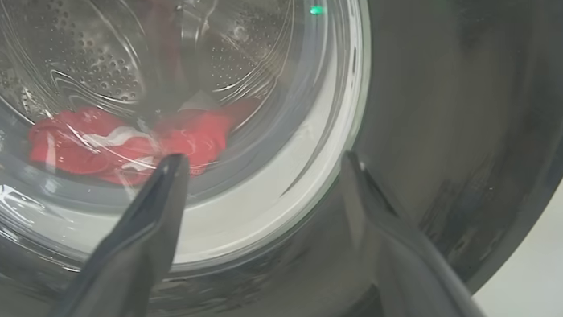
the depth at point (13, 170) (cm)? 30.3 centimeters
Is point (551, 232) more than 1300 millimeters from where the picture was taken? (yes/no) No
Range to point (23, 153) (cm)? 31.2 centimeters
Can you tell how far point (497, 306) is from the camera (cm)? 71.0 centimeters
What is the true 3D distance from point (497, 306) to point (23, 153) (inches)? 29.3 inches
